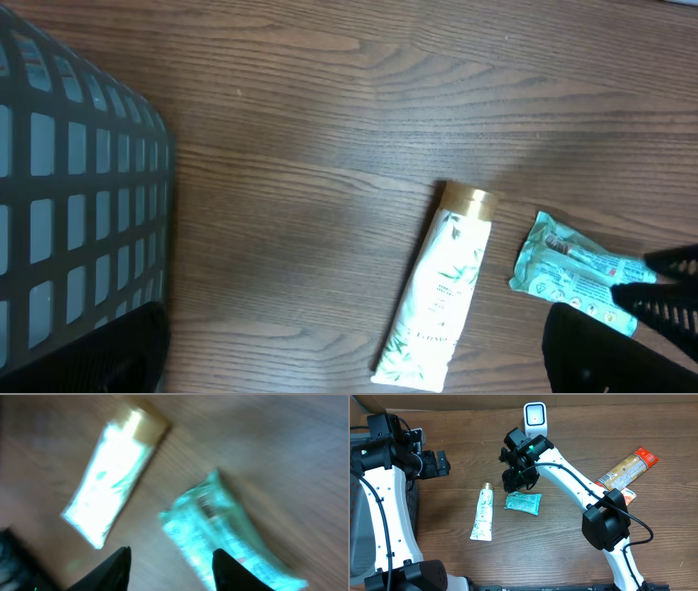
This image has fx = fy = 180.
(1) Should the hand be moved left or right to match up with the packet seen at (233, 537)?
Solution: right
